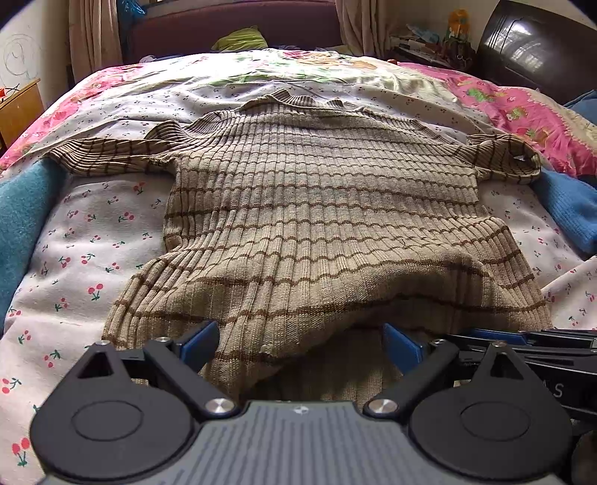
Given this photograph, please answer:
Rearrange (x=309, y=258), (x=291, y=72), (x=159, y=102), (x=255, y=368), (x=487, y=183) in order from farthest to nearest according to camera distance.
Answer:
(x=291, y=72), (x=159, y=102), (x=487, y=183), (x=309, y=258), (x=255, y=368)

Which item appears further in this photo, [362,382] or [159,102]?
[159,102]

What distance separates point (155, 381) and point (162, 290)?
102mm

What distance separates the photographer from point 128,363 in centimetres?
8.1

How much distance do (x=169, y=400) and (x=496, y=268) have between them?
25.9 centimetres

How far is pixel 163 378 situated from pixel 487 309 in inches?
8.13

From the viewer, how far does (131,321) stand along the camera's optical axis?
14.8cm

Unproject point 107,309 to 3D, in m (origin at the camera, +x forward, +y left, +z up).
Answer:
(0.173, 0.147, -0.038)

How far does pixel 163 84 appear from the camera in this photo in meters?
0.532

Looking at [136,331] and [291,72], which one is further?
[291,72]

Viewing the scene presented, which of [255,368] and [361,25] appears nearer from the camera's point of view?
[255,368]

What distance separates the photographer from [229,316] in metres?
0.162

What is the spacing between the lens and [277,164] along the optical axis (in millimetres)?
306

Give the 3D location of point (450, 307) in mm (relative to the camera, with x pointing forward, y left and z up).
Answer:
(174, -106, -34)

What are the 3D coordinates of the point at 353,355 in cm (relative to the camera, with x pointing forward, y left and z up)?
(15.4, -3.1, -5.6)

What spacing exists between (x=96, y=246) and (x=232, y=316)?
18.1cm

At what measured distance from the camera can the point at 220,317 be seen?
165 mm

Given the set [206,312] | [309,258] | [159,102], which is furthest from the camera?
[159,102]

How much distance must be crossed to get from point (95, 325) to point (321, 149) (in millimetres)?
322

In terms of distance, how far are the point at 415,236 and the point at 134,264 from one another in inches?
9.95

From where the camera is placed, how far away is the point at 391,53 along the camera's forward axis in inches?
54.91

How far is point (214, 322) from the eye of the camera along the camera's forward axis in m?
0.135

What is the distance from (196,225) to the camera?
9.95 inches
